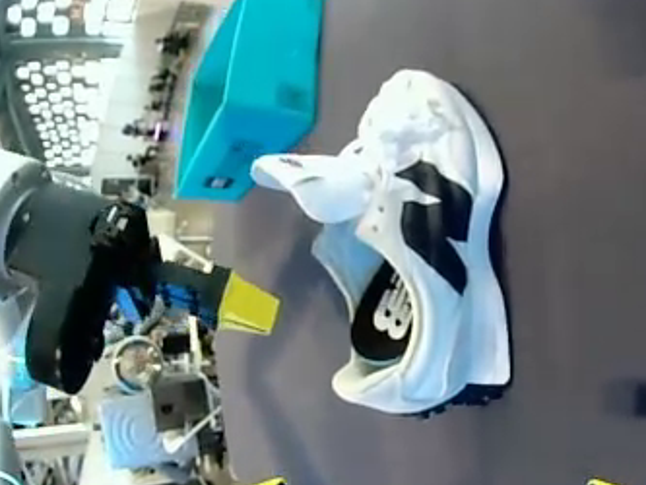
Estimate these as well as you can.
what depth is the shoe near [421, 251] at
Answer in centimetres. around 25.5 centimetres
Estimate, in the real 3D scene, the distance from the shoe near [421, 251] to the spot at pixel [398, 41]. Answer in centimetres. around 30.8 centimetres
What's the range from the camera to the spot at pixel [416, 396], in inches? around 9.5 inches
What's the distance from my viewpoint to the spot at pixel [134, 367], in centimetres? around 306.5 centimetres
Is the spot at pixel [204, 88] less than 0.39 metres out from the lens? no
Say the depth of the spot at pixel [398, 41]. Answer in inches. around 17.3 inches
